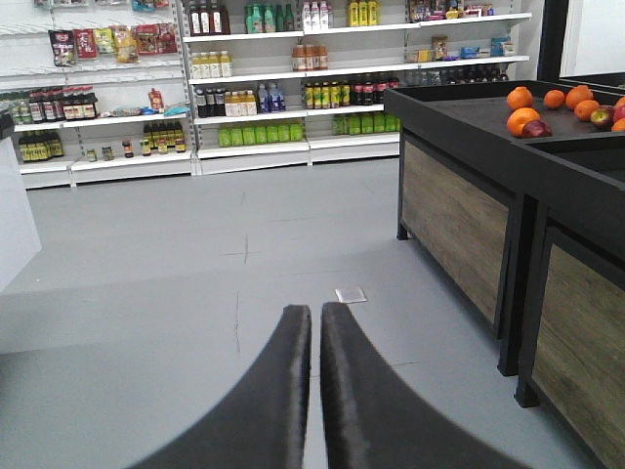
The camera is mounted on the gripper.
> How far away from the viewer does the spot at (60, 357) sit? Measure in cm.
Close to 175.2 cm.
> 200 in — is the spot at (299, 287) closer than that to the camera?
Yes.
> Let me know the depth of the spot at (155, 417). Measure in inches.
57.0 in from the camera.
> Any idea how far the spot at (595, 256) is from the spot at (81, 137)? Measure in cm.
398.5 cm
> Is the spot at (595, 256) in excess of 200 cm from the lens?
No.
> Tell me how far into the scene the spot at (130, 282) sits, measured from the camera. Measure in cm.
Depth: 226.5 cm.
